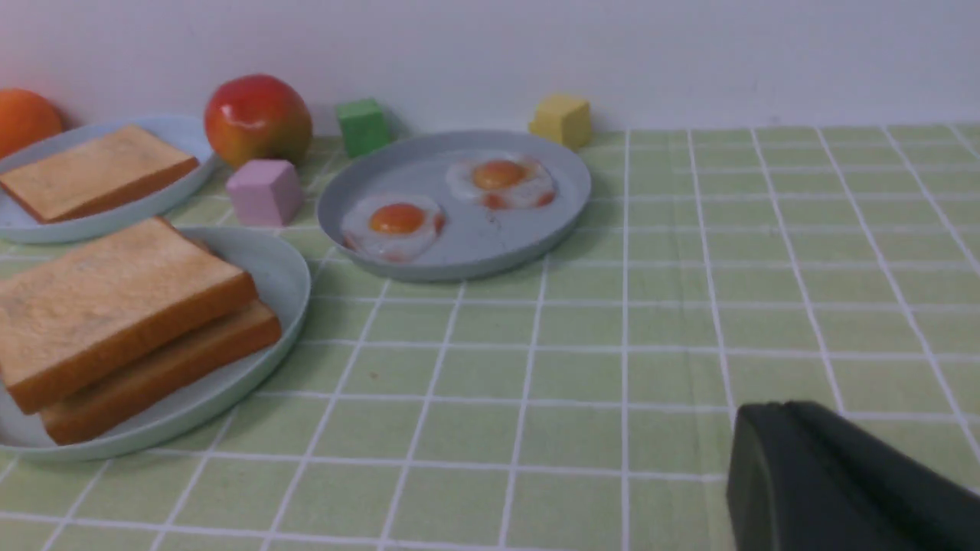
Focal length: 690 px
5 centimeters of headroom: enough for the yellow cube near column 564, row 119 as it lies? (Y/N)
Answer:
Y
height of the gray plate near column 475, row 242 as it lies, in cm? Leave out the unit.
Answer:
1.9
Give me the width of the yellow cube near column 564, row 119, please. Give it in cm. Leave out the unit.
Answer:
4.7
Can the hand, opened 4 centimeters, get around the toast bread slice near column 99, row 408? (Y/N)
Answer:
Y
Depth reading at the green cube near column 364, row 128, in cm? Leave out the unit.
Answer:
56.0
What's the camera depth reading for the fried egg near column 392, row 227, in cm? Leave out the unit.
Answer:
45.9
